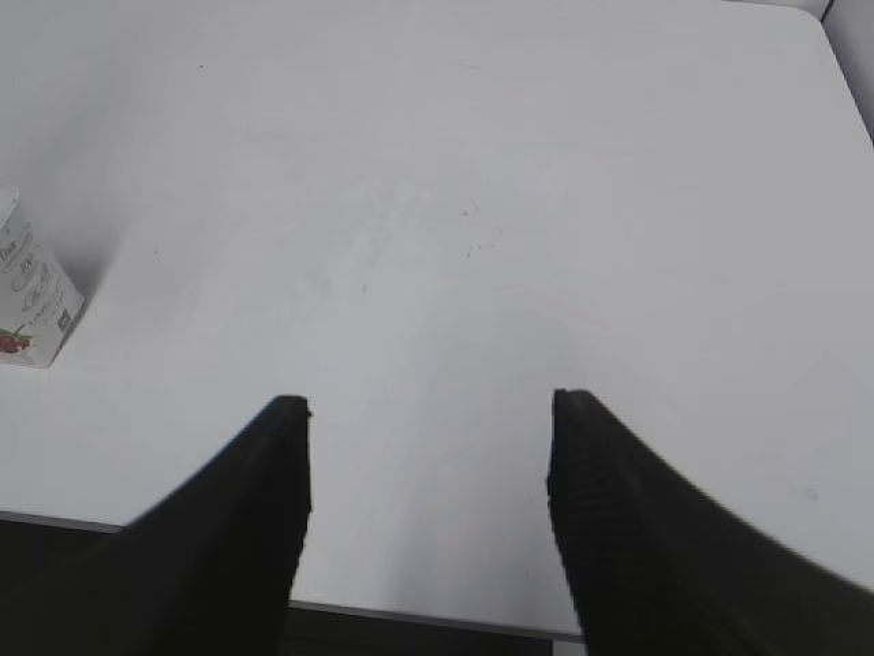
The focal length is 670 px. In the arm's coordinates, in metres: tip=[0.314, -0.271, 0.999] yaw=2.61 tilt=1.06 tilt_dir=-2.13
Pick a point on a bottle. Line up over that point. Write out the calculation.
Bottle: pixel (30, 308)
Spot straight below the gripper: below the picture
Offset right in the picture ≈ -0.204 m
Offset up in the picture ≈ 0.165 m
Picture right, in the arm's axes = (cos(yaw), sin(yaw)) = (cos(2.61), sin(2.61)) = (-0.862, 0.507)
Picture up, in the arm's axes = (-sin(yaw), cos(yaw)) = (-0.507, -0.862)
Move = offset right × picture right + offset up × picture up = -0.204 × (-0.862, 0.507) + 0.165 × (-0.507, -0.862) = (0.092, -0.246) m
Goal = tip + move = (0.314, -0.271) + (0.092, -0.246) = (0.406, -0.517) m
Length of the move = √(0.092² + (-0.246)²) = 0.263 m
Lined up before the move (within 0.02 m)? 0.263 ≥ 0.02, so no
